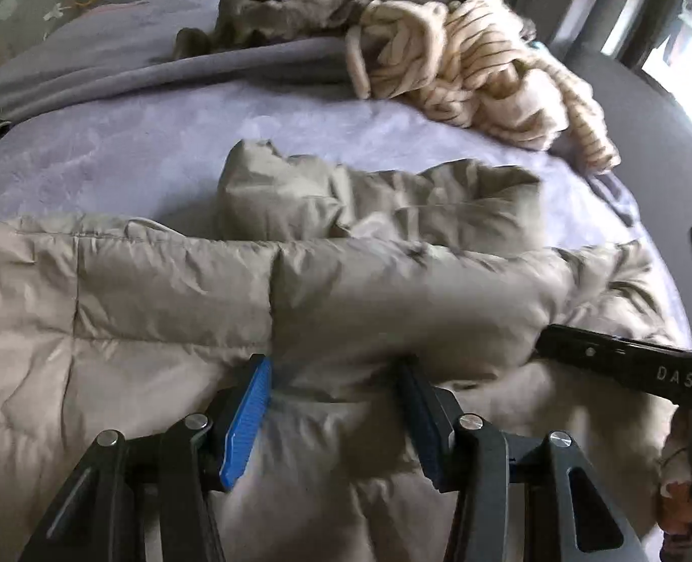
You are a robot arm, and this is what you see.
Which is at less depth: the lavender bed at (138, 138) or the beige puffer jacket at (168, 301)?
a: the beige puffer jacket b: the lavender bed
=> a: the beige puffer jacket
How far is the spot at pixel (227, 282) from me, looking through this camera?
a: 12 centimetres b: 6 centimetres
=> a: 12 centimetres
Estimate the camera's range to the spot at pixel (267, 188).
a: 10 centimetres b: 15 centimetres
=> b: 15 centimetres
